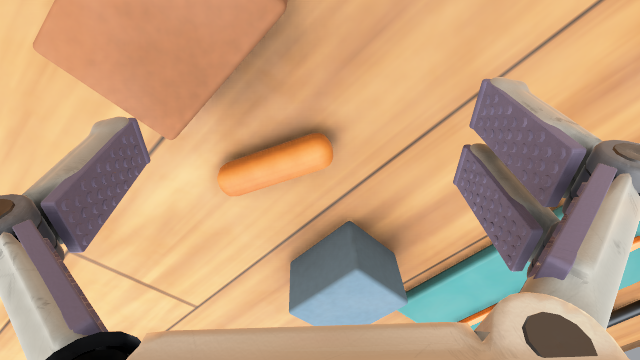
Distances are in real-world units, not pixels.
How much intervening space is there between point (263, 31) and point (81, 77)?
0.253ft

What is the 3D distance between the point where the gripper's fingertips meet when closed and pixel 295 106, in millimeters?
86

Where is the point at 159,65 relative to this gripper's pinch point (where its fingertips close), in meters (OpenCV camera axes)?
(-0.060, -0.030, 0.009)

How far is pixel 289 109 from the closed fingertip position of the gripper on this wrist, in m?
0.087

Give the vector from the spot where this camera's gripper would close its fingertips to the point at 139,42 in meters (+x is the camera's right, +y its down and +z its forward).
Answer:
(-0.065, -0.037, 0.003)

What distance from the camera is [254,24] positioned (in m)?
0.130

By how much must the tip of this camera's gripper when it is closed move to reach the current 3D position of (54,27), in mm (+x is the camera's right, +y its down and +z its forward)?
(-94, -41, -1)

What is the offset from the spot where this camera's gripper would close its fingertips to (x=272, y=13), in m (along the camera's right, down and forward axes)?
(-0.013, -0.046, -0.001)

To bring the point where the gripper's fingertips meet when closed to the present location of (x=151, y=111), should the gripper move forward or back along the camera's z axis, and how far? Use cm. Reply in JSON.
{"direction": "forward", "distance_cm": 2.0}

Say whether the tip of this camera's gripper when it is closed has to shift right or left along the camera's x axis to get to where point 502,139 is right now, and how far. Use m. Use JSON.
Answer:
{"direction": "right", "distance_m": 0.062}

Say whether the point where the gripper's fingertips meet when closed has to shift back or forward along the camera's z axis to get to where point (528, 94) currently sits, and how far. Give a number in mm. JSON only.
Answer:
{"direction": "back", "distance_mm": 24}

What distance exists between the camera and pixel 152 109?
149 millimetres

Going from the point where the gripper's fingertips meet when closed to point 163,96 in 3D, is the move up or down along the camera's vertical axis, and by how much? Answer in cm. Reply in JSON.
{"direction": "up", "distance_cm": 1.9}

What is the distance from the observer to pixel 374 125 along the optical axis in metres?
0.220

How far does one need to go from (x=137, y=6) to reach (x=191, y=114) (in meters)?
0.045

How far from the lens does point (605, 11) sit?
18.4 centimetres

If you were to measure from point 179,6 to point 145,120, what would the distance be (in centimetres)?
5.3

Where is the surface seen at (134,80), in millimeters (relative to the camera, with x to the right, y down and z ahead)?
(-76, -41, 141)

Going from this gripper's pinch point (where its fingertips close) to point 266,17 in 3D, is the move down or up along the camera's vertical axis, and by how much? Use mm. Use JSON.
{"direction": "up", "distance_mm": 45}

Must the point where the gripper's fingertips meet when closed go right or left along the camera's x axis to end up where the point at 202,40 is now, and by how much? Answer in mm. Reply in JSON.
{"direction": "left", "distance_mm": 41}
